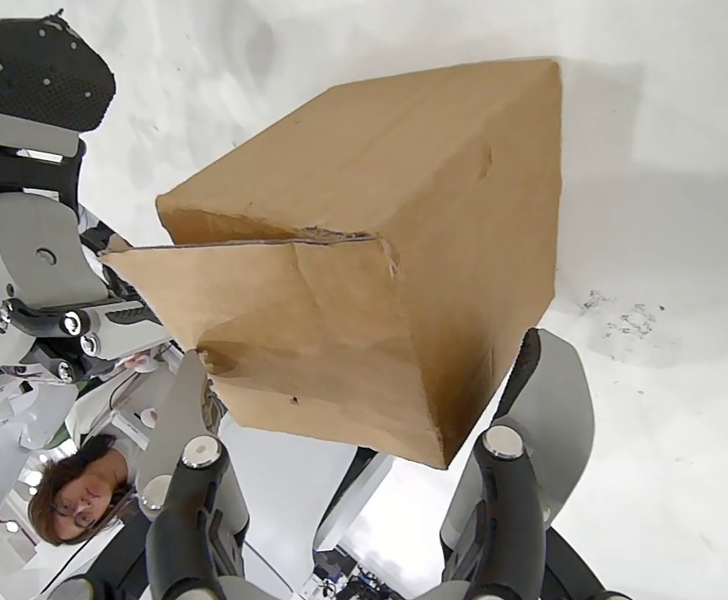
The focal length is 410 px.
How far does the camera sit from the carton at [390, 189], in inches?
2.9 inches.
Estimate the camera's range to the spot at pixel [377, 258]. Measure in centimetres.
6.9 centimetres.
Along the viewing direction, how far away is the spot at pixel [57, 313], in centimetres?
15.2 centimetres.
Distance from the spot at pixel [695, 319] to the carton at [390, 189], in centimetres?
10.8 centimetres.
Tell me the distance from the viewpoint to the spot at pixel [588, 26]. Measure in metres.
0.093 metres.
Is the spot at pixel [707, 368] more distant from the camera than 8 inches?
No.
